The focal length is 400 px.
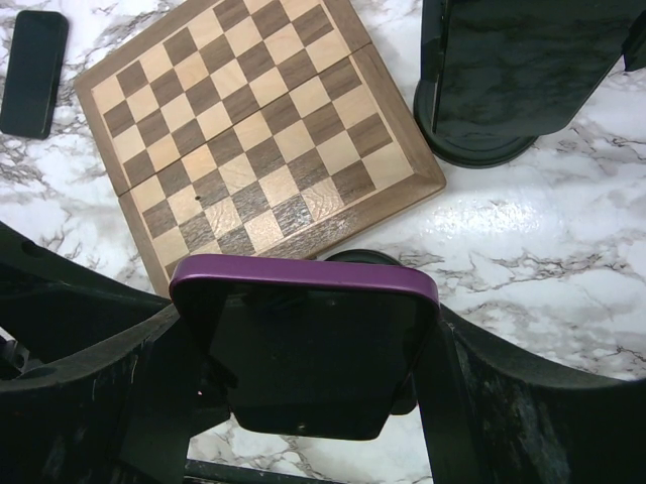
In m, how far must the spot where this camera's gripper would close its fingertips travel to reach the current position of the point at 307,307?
0.045

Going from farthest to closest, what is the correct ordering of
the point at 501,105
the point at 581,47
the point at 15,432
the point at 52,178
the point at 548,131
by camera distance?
1. the point at 52,178
2. the point at 548,131
3. the point at 501,105
4. the point at 581,47
5. the point at 15,432

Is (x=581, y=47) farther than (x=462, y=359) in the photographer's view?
Yes

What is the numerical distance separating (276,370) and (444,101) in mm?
147

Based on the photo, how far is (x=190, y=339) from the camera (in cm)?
12.2

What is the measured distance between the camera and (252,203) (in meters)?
0.365

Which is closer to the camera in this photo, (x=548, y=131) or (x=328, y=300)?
(x=328, y=300)

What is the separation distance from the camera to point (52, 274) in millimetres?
144

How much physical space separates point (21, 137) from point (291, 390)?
505 millimetres

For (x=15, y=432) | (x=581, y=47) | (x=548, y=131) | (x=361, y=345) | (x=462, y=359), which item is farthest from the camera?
(x=548, y=131)

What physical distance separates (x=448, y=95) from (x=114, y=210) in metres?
0.380

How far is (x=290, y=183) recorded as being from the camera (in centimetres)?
35.8

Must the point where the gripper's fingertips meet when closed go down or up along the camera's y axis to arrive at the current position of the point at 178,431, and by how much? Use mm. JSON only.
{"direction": "down", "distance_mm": 33}

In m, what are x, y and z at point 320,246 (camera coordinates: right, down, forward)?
(-0.005, 0.002, 0.350)

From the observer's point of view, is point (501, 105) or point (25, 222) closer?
point (501, 105)

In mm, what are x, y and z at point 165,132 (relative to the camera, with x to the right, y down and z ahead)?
(-159, -111, 390)

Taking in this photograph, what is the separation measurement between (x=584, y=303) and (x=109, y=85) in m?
0.495

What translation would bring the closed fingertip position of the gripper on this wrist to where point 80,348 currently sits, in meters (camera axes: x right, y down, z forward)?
(-0.098, 0.024, 0.017)

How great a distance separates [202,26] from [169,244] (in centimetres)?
21.7

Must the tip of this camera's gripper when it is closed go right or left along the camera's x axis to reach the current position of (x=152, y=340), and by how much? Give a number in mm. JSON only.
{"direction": "left", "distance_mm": 36}

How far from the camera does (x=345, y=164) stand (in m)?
0.347

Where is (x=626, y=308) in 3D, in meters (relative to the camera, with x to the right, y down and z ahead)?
(0.241, 0.051, 0.314)

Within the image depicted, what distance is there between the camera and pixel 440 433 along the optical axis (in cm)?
10.1

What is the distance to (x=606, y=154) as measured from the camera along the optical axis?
322 millimetres

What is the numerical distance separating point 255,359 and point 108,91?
1.305 feet

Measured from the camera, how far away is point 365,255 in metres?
0.349

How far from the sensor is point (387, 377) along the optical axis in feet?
0.442
